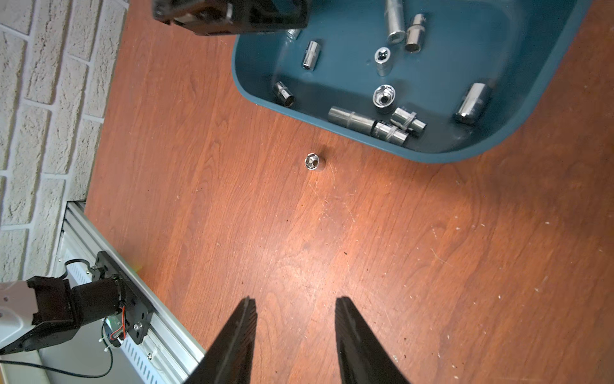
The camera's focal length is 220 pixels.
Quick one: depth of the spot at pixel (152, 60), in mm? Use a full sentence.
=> In camera coordinates, the spot at pixel (152, 60) has a depth of 407 mm.
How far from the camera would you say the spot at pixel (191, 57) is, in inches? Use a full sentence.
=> The spot at pixel (191, 57) has a depth from the camera of 13.9 in.
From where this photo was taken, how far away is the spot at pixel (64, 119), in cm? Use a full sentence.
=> The distance between the lens and the spot at pixel (64, 119) is 47.1 cm.
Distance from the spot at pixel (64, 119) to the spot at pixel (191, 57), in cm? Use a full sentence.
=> The spot at pixel (191, 57) and the spot at pixel (64, 119) are 36.1 cm apart.
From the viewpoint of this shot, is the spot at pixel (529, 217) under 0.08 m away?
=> No.
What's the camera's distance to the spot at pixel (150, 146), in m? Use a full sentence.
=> From the viewpoint of this photo, the spot at pixel (150, 146) is 0.397 m away.
